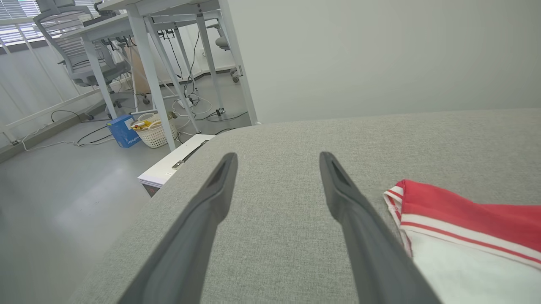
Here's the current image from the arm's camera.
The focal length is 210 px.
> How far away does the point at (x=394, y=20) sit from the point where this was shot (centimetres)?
~50.7cm
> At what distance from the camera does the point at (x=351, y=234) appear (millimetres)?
~70mm
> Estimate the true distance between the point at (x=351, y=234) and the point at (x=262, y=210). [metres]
~0.207m
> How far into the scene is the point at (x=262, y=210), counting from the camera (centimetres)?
~26.6cm
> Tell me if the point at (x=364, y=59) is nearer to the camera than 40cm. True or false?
False
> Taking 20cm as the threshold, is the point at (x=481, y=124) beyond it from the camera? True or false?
True
